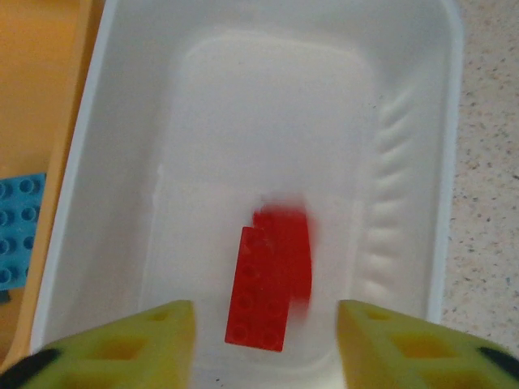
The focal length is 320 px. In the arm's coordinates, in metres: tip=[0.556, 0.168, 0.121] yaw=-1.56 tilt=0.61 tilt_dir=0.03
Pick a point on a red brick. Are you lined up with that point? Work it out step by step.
Red brick: at (285, 247)
Going straight down, the gripper lands at: (267, 284)
Offset right in the image ≈ 0.010 m
Offset up in the image ≈ 0.019 m
Image right, in the arm's axes = (cos(yaw), sin(yaw)) = (cos(-1.56), sin(-1.56)) = (0.011, -1.000)
Image up, in the arm's axes = (-sin(yaw), cos(yaw)) = (1.000, 0.011)
Move = offset right × image right + offset up × image up = 0.010 × (0.011, -1.000) + 0.019 × (1.000, 0.011) = (0.019, -0.010) m
Target = tip + move = (0.556, 0.168) + (0.019, -0.010) = (0.575, 0.158) m
Length of the move = √(0.019² + (-0.010)²) = 0.021 m
Lined up (within 0.02 m)? 0.021 ≥ 0.02, so no
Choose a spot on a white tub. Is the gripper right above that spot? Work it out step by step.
White tub: at (405, 97)
Going straight down, the gripper lands at: (267, 284)
Offset right in the image ≈ 0.078 m
Offset up in the image ≈ 0.100 m
Image right, in the arm's axes = (cos(yaw), sin(yaw)) = (cos(-1.56), sin(-1.56)) = (0.011, -1.000)
Image up, in the arm's axes = (-sin(yaw), cos(yaw)) = (1.000, 0.011)
Move = offset right × image right + offset up × image up = 0.078 × (0.011, -1.000) + 0.100 × (1.000, 0.011) = (0.101, -0.077) m
Target = tip + move = (0.556, 0.168) + (0.101, -0.077) = (0.657, 0.091) m
Length of the move = √(0.101² + (-0.077)²) = 0.127 m
Lined up (within 0.02 m)? 0.127 ≥ 0.02, so no
